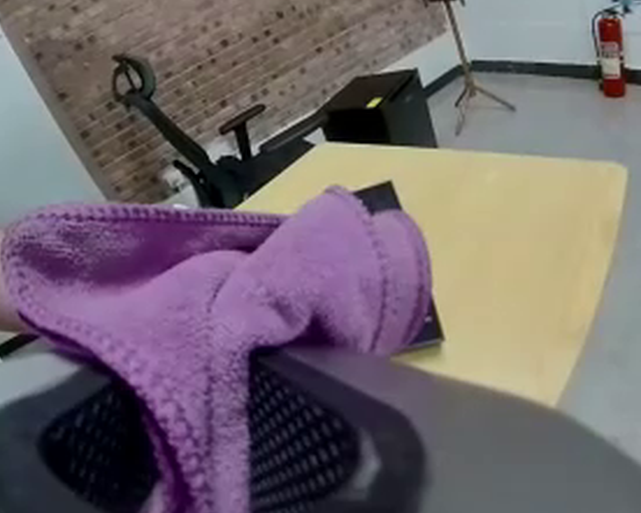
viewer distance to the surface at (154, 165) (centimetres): 165
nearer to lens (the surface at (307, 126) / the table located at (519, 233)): table located at (519, 233)
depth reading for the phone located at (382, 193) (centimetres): 42
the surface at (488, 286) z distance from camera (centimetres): 41
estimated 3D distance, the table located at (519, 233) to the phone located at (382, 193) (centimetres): 18
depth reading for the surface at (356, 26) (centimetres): 190
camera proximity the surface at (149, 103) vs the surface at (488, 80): surface at (149, 103)
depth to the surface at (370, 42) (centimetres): 199
